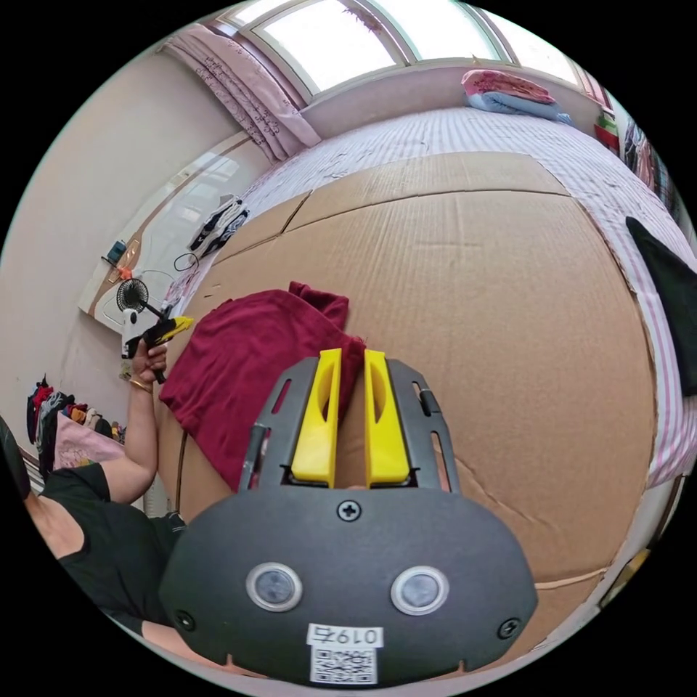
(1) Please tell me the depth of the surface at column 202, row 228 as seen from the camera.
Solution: Around 1106 millimeters
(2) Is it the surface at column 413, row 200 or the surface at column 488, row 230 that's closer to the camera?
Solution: The surface at column 488, row 230
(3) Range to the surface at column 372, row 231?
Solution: Around 437 millimeters
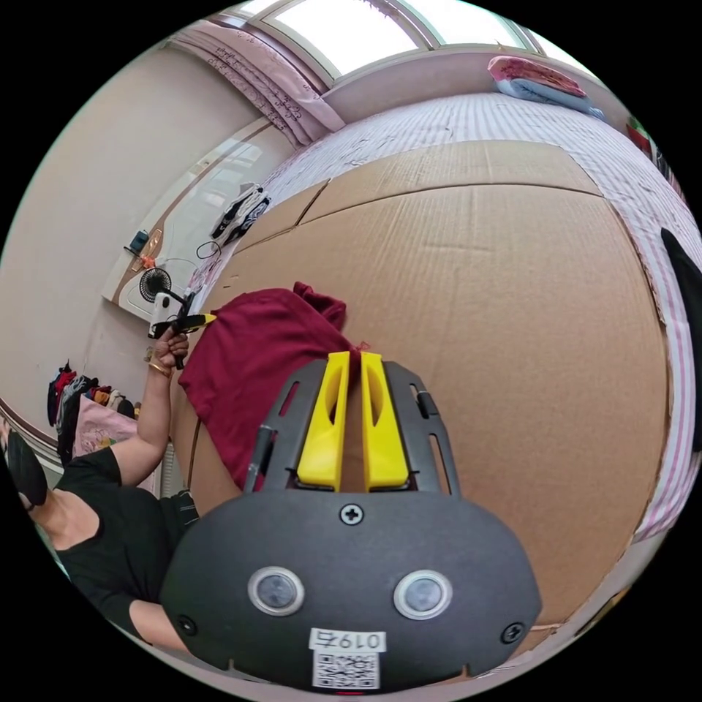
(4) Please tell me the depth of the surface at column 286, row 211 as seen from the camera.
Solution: Around 854 millimeters
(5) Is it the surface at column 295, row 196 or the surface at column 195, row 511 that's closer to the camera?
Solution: The surface at column 195, row 511
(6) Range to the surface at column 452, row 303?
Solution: Around 259 millimeters
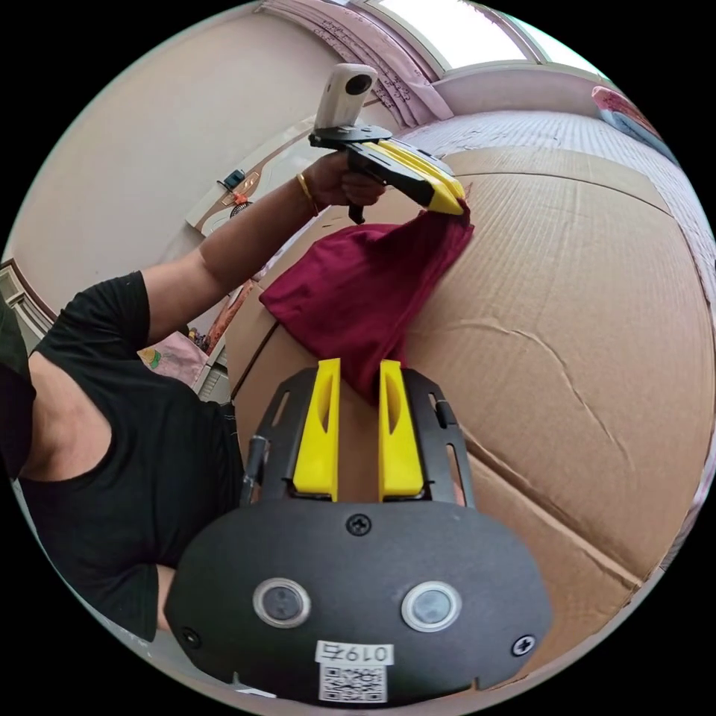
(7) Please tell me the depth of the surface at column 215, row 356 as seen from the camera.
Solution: Around 1548 millimeters
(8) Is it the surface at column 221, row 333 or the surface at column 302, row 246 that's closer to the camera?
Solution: The surface at column 302, row 246
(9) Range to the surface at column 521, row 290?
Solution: Around 234 millimeters
